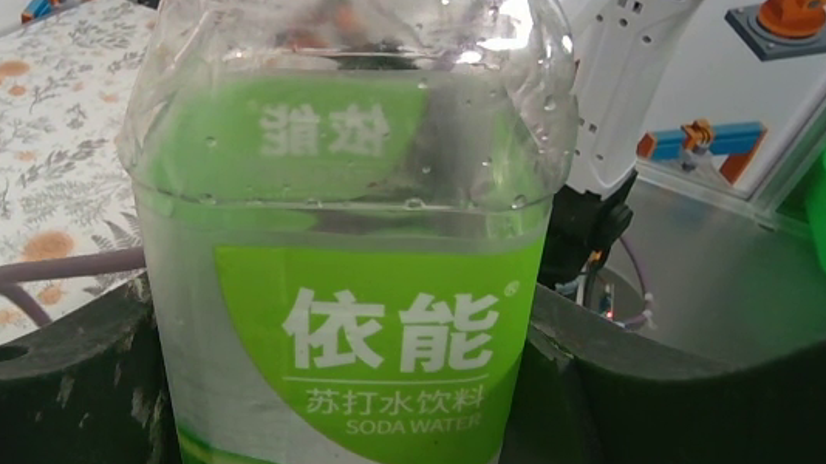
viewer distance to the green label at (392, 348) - 7.4 centimeters.
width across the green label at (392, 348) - 3.4 centimeters.
